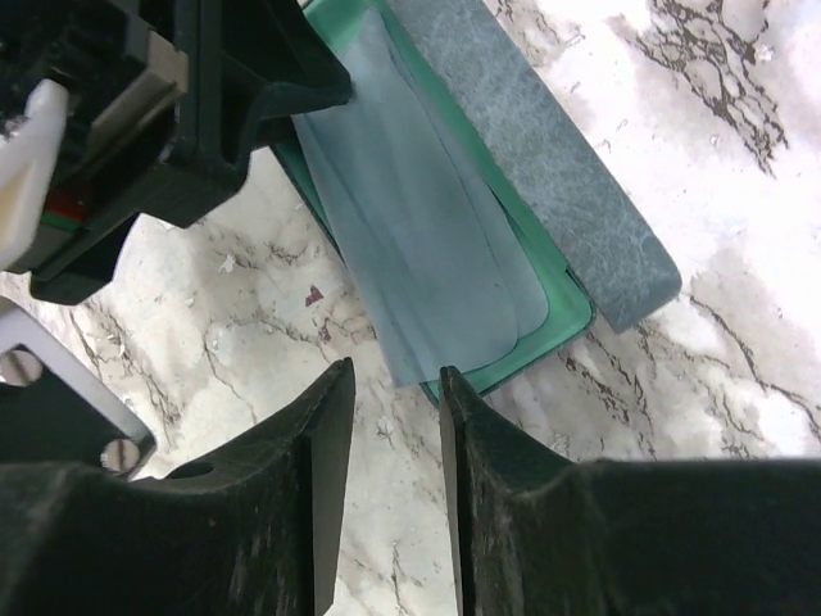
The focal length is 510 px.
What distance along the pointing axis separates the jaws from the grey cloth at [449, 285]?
4.9 cm
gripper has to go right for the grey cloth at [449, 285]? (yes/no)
Yes
